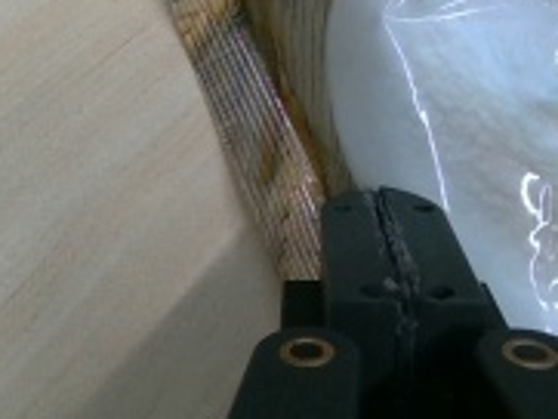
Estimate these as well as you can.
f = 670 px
1. What distance separates pixel <229, 223> from the camera?
Depth: 4.8 in.
2. At what distance from the camera does pixel <383, 315> appear?
Maybe 3.1 in.
3. Give me the range from the camera to pixel <103, 275>.
Around 4.6 in.
4. What distance is pixel <473, 309> from the camera at?
Approximately 3.1 in.
5. What's the camera's distance to pixel <300, 337>?
Estimated at 3.0 in.
